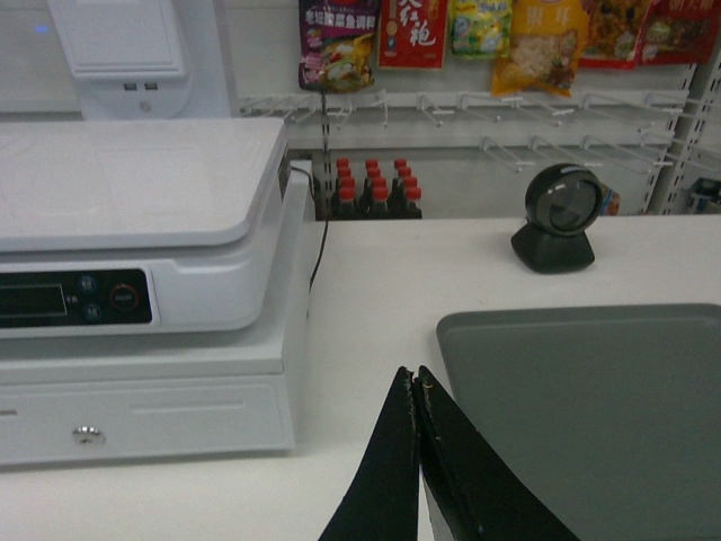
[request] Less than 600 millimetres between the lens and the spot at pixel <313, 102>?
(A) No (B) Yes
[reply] A
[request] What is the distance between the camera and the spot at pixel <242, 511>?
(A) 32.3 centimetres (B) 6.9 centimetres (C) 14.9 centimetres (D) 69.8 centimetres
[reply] A
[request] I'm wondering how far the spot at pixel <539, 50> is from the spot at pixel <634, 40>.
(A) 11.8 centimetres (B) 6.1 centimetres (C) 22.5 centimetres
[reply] C
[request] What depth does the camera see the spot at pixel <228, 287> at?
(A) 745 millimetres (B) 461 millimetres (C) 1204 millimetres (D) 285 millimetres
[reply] D
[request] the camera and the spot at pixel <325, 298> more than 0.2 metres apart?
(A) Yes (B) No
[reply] A
